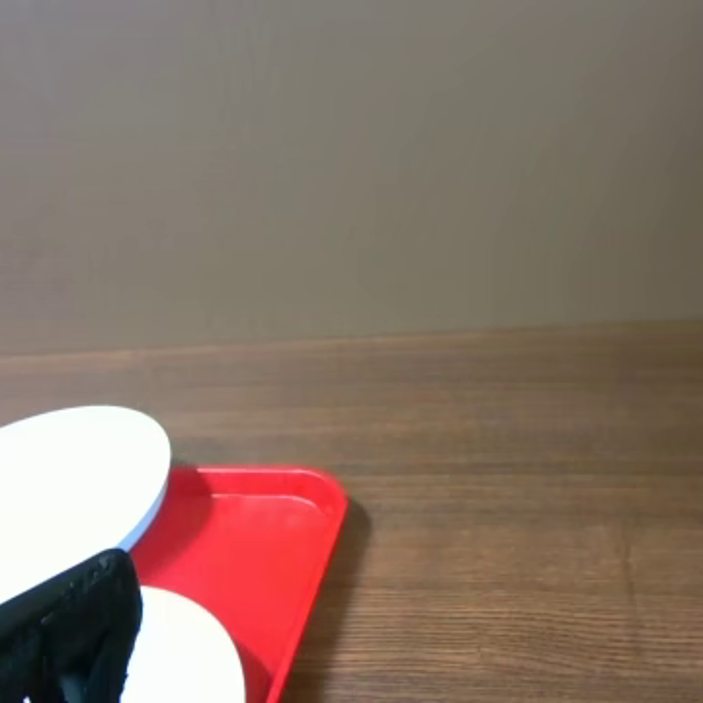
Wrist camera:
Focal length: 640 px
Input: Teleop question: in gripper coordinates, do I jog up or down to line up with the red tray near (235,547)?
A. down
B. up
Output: A
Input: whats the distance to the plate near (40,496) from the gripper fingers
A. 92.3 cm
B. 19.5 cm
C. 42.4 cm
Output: C
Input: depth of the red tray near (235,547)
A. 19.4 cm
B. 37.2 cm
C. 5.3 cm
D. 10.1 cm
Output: B
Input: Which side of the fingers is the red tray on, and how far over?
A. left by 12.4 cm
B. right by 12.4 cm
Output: A
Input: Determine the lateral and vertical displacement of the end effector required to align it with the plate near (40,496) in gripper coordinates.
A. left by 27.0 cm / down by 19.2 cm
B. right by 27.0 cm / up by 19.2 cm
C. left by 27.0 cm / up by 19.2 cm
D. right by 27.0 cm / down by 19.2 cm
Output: A
